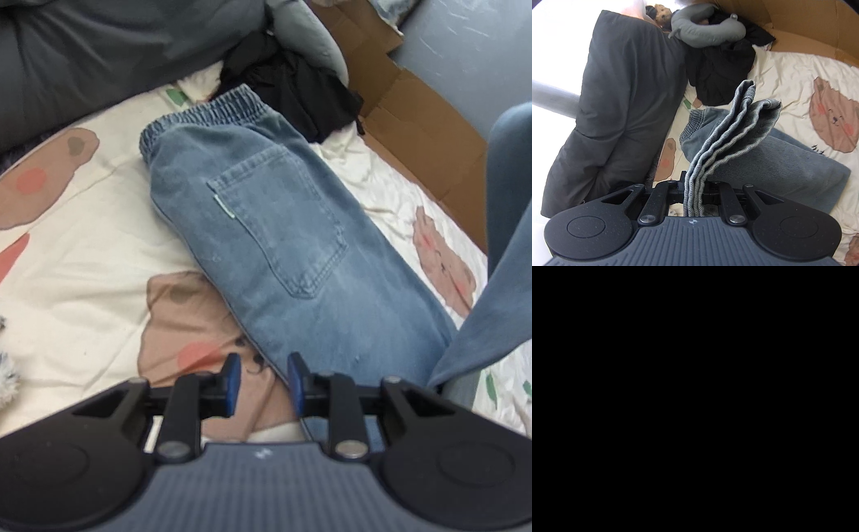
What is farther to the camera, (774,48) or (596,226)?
(774,48)

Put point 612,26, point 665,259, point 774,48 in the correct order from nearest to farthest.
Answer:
point 665,259, point 612,26, point 774,48

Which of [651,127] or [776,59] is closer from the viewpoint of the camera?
[776,59]

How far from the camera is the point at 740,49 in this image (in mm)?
408

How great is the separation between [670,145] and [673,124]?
0.092 m

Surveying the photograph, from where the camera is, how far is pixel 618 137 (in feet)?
1.796

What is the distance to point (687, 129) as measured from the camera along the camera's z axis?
1.654 feet

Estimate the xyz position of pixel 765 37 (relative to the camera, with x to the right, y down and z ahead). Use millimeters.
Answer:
(279, -405, 455)

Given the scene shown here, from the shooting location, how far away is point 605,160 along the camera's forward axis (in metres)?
0.543

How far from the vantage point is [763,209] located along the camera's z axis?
6.0cm

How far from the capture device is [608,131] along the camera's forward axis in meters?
0.514

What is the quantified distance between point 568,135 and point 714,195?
669 mm

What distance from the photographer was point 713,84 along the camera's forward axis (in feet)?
1.682

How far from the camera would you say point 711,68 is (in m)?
0.492

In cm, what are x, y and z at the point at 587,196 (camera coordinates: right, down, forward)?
(-49.5, 26.0, 53.0)

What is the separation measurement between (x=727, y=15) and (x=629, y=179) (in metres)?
0.839

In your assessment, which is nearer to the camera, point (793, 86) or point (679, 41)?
point (793, 86)

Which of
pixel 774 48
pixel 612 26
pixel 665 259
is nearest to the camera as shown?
pixel 665 259

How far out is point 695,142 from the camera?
482 millimetres

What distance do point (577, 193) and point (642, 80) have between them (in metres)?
0.551

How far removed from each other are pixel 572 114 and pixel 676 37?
51.7 cm

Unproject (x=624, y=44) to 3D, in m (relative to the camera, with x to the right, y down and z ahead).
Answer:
(-0.245, -0.329, 0.411)

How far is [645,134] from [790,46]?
0.692 m
